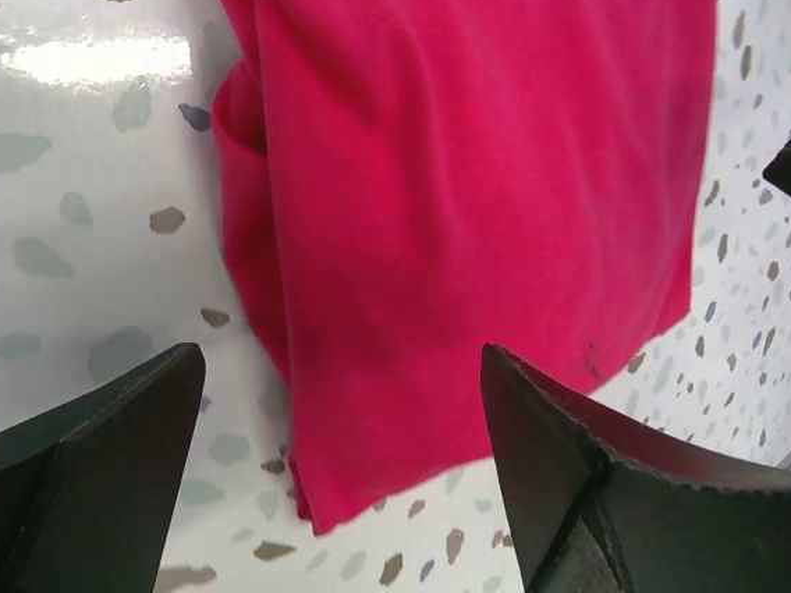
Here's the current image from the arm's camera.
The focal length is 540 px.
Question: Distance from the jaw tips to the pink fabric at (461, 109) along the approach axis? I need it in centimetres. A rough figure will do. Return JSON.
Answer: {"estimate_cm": 6}

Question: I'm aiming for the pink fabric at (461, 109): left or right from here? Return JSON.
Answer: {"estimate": "right"}

